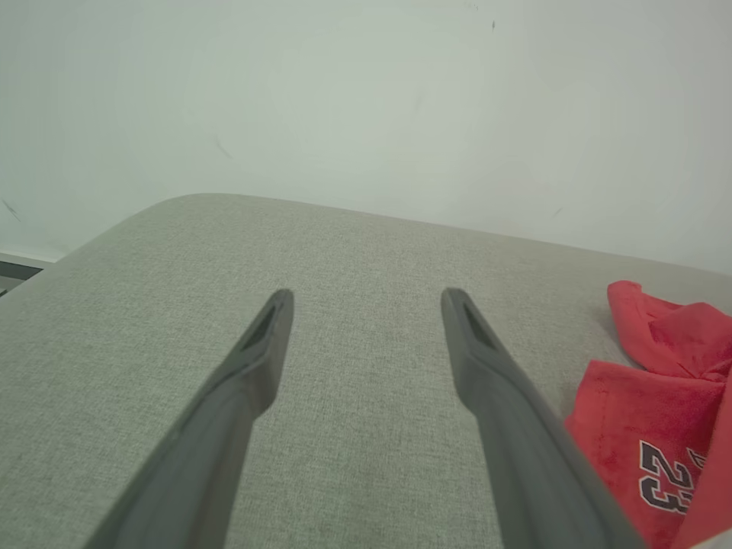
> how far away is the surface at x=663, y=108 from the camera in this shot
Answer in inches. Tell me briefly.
21.5 in, roughly.
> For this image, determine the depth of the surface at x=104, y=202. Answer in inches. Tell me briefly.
Around 27.2 in.
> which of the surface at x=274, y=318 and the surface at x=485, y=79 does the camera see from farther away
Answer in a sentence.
The farther one is the surface at x=485, y=79.
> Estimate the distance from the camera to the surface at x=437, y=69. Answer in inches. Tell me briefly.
Approximately 21.8 in.
